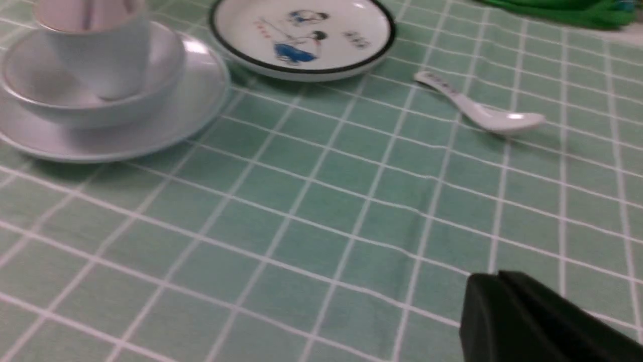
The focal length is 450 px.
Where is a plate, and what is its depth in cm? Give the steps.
Pixel: (304, 40)
Endpoints: (216, 40), (393, 40)
Span in pixels = 393 - 216 = 177 px
True span ≈ 17.3 cm
Depth = focal length * true span / span in pixels = 450 * 17.3 / 177 = 44.0 cm
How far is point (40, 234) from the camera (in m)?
0.293
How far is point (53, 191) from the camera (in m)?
0.318
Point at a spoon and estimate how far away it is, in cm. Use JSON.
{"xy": [505, 123], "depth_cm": 39.7}
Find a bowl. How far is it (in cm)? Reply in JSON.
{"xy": [38, 84], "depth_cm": 35.6}
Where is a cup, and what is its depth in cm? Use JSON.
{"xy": [106, 58], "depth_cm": 32.3}
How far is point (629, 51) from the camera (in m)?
0.545
